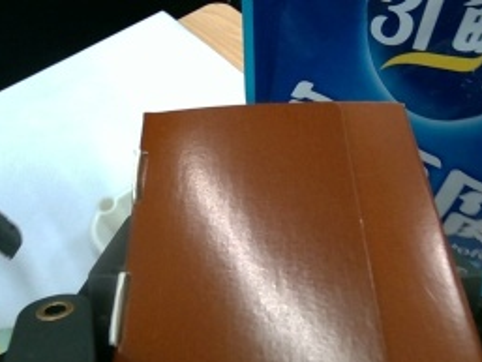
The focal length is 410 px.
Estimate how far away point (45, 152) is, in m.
0.402
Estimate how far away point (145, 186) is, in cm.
8.5
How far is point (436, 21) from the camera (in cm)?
14.1
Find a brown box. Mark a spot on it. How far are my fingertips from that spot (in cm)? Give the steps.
Where the fingertips would meet: at (277, 248), depth ≈ 11.2 cm
Brown box: at (299, 327), depth ≈ 6.8 cm
Forward = object depth − fingertip depth = 6.8 − 11.2 = -4.4 cm
Right of the fingertips ≈ 0.0 cm
Down from the fingertips ≈ 1.1 cm
Straight-line distance = √(forward² + right² + down²) = √((-4.4)² + 0.0² + 1.1²) = 4.5 cm
